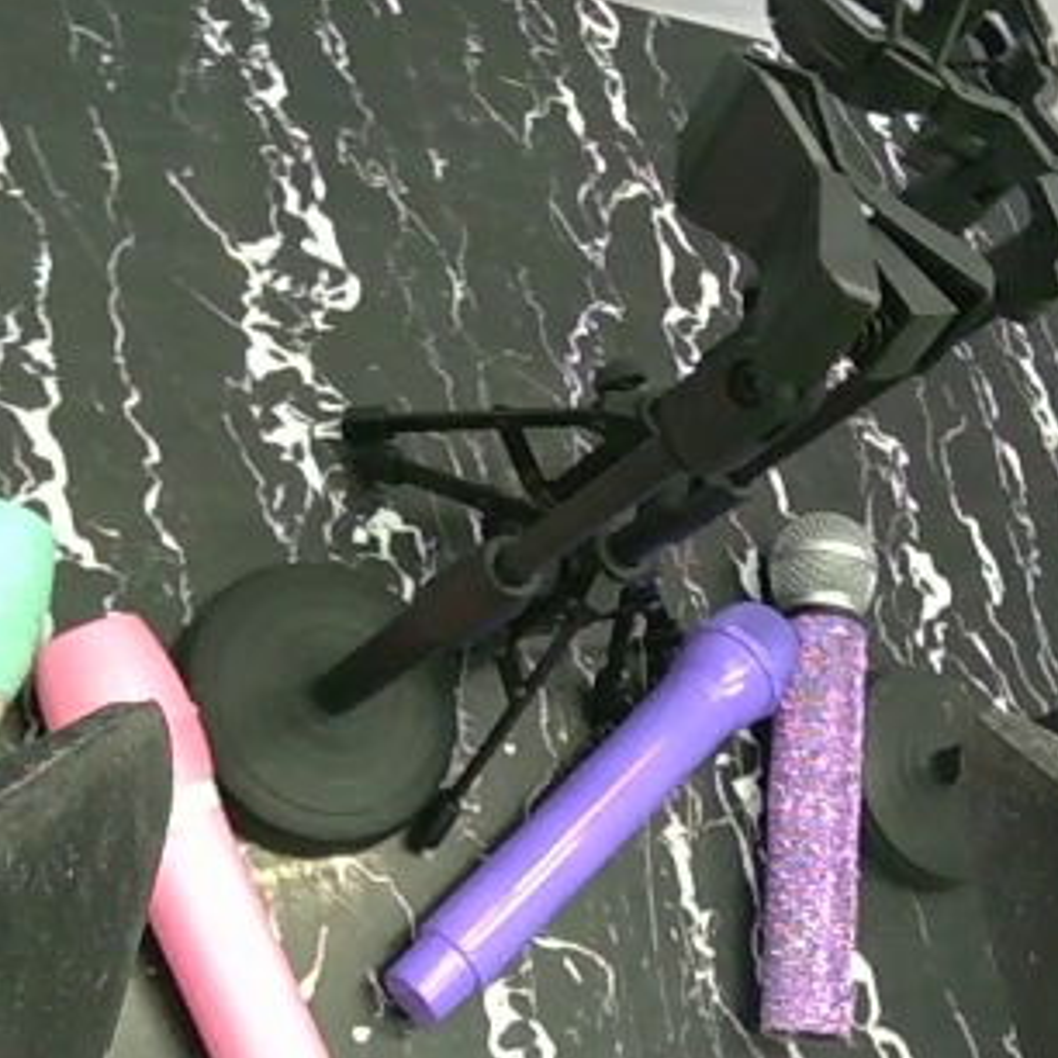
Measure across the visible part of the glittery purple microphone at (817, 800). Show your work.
Real size ≈ 23.1 cm
Endpoints: (813, 1036), (823, 517)
Size in the image = √((823 - 813)² + (1036 - 517)²) = 519 px
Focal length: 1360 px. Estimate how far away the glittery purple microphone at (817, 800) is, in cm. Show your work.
Depth = focal length · real size / size in the image = 1360 · 23.1 / 519 = 60.5 cm
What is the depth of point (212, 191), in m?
0.564
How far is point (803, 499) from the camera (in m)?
0.693
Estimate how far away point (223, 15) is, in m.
0.602
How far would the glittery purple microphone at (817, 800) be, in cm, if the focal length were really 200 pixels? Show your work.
Depth = focal length · real size / size in the image = 200 · 23.1 / 519 = 8.9 cm
